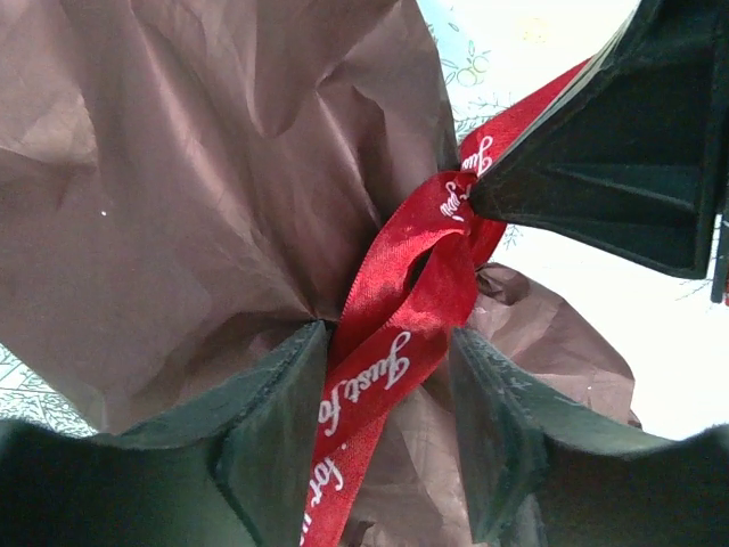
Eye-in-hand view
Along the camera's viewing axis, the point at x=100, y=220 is 13 centimeters out.
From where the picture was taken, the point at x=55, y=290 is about 14 centimeters away.
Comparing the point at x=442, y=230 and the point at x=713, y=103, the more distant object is the point at x=442, y=230.
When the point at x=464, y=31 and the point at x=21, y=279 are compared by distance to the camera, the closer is the point at x=21, y=279.
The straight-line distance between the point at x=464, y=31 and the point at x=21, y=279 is 20 centimeters.
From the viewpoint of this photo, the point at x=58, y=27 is 12 centimeters away.
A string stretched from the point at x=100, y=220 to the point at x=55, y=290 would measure 2 centimeters.
